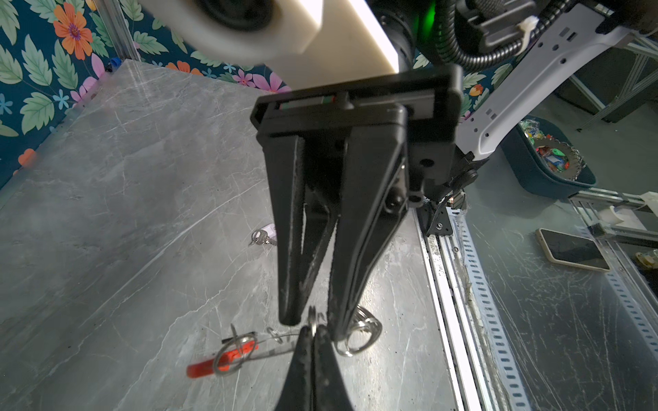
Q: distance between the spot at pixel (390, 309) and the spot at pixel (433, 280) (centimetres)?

~11.5 cm

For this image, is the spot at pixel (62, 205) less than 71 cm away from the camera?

Yep

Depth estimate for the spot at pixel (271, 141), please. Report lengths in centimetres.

The camera is 11.2 cm from the spot at pixel (271, 141).

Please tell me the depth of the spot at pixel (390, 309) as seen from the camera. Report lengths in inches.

Estimated at 15.5 in.

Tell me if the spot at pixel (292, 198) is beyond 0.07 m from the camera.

Yep

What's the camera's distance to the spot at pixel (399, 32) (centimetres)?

It's about 12.7 cm away.

